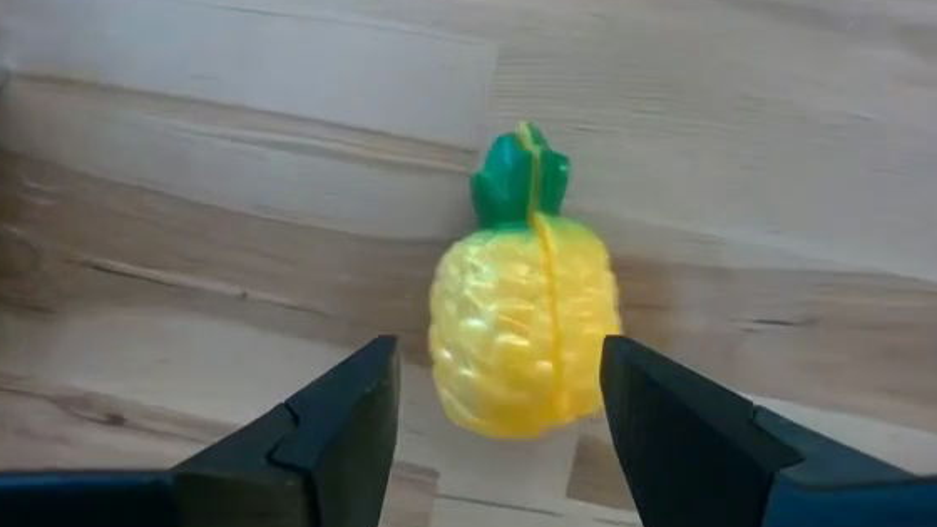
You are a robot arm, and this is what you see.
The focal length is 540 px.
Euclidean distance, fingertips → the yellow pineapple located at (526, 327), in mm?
13
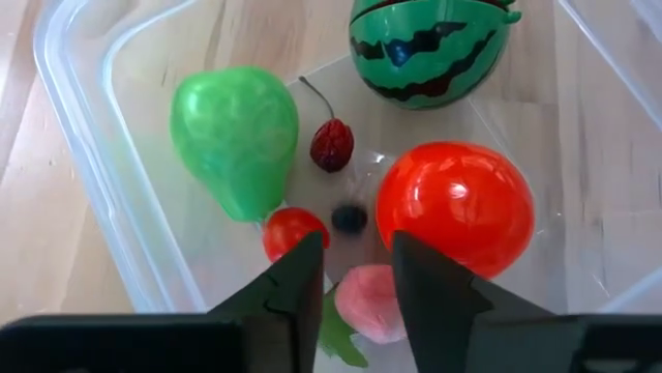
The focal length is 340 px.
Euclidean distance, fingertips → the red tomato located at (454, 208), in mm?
32
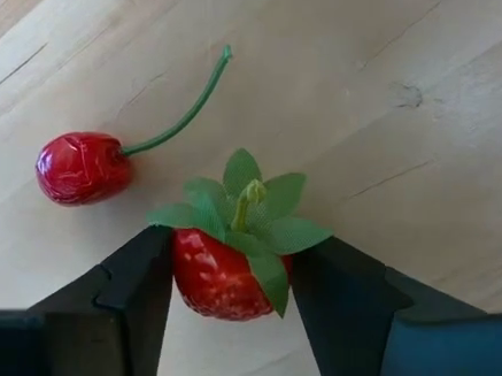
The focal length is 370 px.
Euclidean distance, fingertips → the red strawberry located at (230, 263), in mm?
22
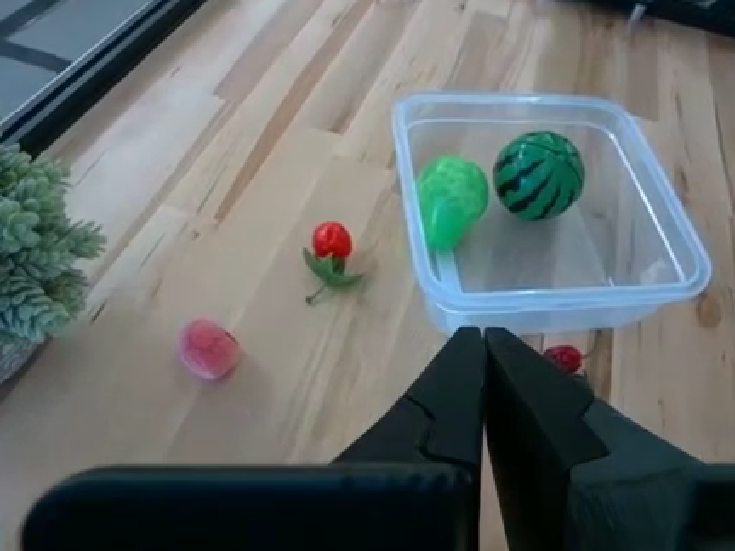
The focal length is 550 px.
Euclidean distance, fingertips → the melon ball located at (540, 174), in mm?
265
